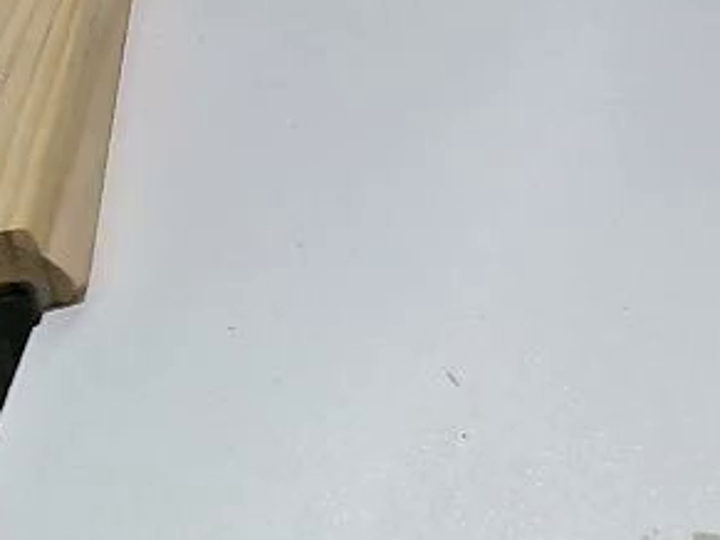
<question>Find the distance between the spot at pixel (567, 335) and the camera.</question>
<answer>15cm</answer>
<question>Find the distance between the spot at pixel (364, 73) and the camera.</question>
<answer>22cm</answer>
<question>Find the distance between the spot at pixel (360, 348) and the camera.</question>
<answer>16cm</answer>
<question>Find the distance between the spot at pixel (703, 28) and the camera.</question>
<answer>21cm</answer>
